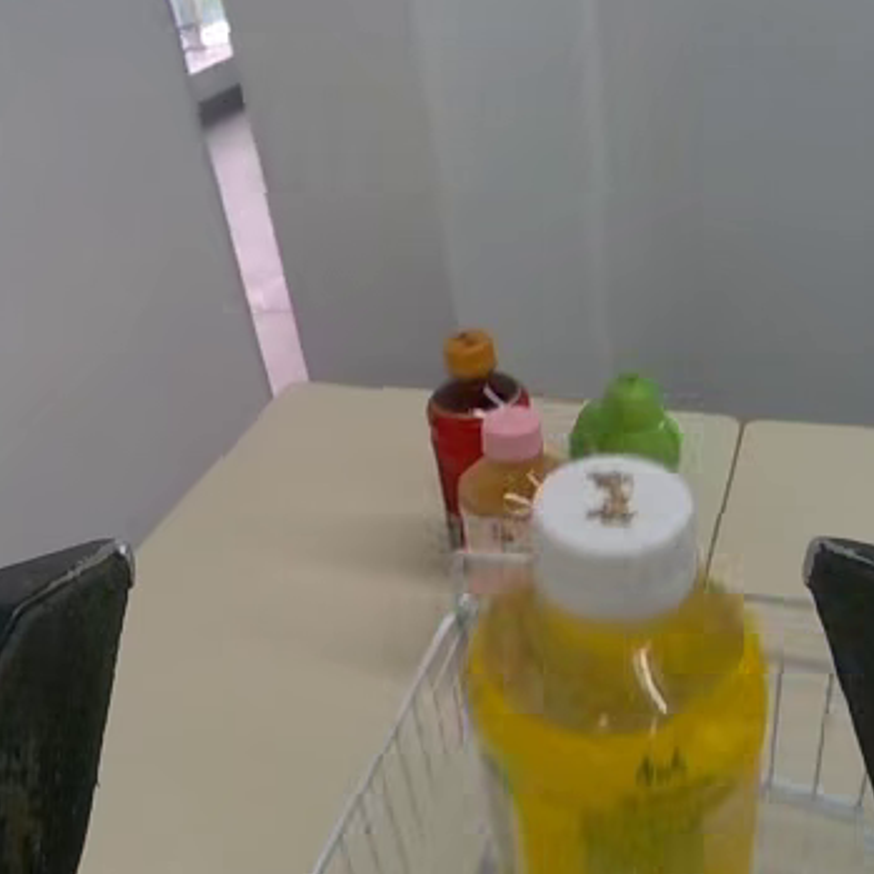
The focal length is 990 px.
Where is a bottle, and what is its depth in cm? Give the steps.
Pixel: (614, 672)
Endpoints: (484, 765), (765, 716)
Size in pixels = √((765 - 484)² + (765 - 716)²) = 285 px
Physical size ≈ 5.4 cm
Distance = focal length × physical size / size in pixels = 990 × 5.4 / 285 = 18.8 cm
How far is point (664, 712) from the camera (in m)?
0.173
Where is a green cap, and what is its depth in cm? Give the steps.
Pixel: (624, 421)
Endpoints: (581, 412), (675, 424)
Size in pixels = √((675 - 581)² + (424 - 412)²) = 95 px
Physical size ≈ 6.0 cm
Distance = focal length × physical size / size in pixels = 990 × 6.0 / 95 = 62.5 cm
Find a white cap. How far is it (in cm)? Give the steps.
Pixel: (614, 517)
Endpoints: (532, 538), (694, 538)
Size in pixels = 694 - 532 = 162 px
Physical size ≈ 2.8 cm
Distance = focal length × physical size / size in pixels = 990 × 2.8 / 162 = 17.1 cm
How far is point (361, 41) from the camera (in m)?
0.832
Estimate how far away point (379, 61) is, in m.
0.836
